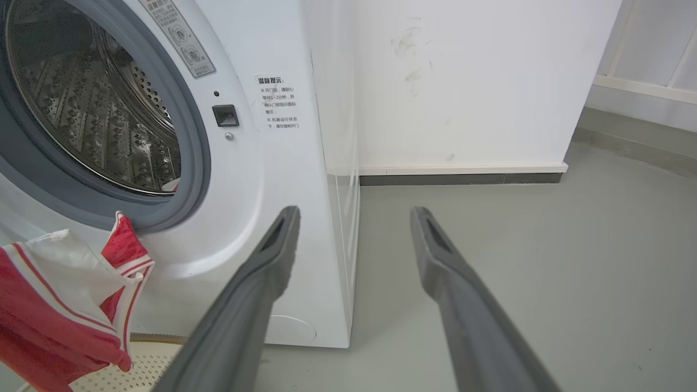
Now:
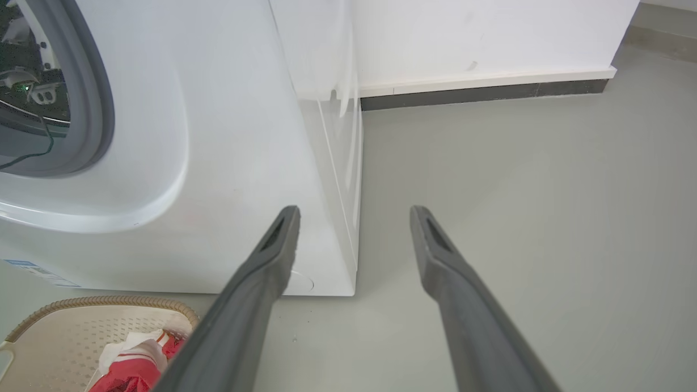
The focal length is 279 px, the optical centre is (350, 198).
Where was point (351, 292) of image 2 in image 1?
[347, 344]
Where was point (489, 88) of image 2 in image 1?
[465, 175]
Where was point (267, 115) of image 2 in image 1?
[311, 209]
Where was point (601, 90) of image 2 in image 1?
[557, 181]
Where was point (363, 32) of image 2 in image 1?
[364, 127]
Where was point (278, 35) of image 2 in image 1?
[326, 169]
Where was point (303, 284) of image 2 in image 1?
[307, 333]
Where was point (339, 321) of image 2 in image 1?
[335, 371]
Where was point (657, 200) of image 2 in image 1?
[603, 275]
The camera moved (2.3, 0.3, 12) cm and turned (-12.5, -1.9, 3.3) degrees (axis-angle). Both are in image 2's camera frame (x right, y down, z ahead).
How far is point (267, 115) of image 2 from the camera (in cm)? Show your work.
Same point in image 1: (311, 209)
Lens distortion: small
Corrected for the turn = (311, 209) rotated by (12.5, 1.9, -3.3) degrees = (319, 150)
Shift in x = 319 − 267 = 52 px
Pixels from centre = 319 − 350 = -31 px
Depth = (focal length × move right − pixels from centre × move ahead) ÷ shift = (279 × 2.3 − (-31) × 12) ÷ 52 = (641.7 − (-372)) ÷ 52 = 1013.7 ÷ 52 = 19.5 cm
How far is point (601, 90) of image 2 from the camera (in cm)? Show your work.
Same point in image 1: (557, 181)
Lens distortion: too large to triangulate
Depth by eye ≈ 74.5 cm
